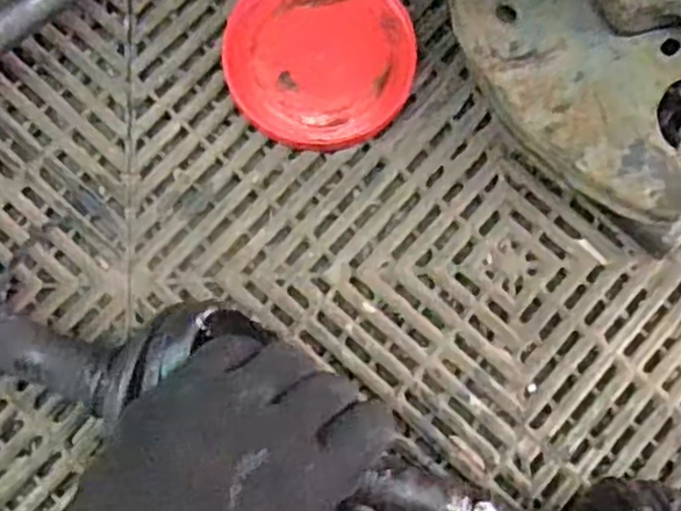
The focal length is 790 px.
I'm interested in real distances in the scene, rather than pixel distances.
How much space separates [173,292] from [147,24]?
14.8cm

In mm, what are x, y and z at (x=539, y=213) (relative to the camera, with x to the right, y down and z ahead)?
(107, -23, 423)

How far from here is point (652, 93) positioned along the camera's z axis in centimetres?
33.9

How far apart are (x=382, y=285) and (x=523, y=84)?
0.13 m

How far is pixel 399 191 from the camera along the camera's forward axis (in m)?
0.43

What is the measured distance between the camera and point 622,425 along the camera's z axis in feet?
1.34

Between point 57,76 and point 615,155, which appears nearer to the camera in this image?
point 615,155

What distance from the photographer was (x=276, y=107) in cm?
42.1

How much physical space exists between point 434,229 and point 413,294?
0.121 ft

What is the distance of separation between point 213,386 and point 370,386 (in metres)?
0.12

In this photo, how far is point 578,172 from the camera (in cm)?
33.4

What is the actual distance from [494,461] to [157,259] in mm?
202

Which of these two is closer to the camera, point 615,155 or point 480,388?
point 615,155

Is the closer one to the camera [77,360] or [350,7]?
[77,360]

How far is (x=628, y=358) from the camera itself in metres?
0.41

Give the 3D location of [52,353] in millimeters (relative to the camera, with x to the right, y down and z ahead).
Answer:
(-129, 44, 358)

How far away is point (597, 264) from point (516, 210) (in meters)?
0.05

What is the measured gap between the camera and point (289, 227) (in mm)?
422

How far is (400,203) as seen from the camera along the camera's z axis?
1.394 feet

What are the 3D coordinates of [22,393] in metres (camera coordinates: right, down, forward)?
(-0.161, 0.070, 0.403)

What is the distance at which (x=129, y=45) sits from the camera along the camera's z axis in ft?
1.41
